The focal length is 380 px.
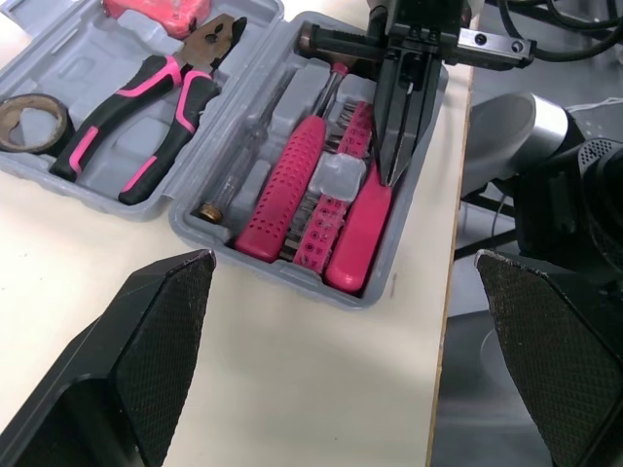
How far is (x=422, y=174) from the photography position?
25.0cm

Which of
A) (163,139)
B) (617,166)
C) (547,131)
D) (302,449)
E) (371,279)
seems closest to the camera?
(302,449)

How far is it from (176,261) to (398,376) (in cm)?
14.9

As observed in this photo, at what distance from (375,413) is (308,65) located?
0.22m

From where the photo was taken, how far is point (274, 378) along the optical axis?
183mm

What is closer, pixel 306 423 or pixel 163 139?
pixel 306 423

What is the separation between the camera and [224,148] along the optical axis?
21.9cm

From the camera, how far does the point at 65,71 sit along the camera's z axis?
0.761ft

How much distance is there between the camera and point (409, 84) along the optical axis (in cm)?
22.6

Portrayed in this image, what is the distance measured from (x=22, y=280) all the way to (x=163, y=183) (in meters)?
0.08

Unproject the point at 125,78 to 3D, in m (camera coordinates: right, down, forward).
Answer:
(-0.117, -0.095, 0.235)

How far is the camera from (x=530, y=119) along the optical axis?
349 mm

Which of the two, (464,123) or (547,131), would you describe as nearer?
(464,123)

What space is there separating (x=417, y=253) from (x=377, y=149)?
66 mm

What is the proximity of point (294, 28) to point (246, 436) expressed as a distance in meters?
0.26

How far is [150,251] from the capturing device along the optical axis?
19.8 cm

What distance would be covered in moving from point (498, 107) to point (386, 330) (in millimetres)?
294

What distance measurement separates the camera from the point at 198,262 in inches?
3.45

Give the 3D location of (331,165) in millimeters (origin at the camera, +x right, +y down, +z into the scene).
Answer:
(11, -38, 226)

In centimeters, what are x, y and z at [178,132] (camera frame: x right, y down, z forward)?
(-7.8, -5.7, 21.9)

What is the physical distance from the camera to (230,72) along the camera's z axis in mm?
246

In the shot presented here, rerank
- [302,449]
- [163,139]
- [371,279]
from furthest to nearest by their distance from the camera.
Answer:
[163,139] > [371,279] > [302,449]

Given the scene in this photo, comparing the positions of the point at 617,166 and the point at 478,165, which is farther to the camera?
the point at 478,165
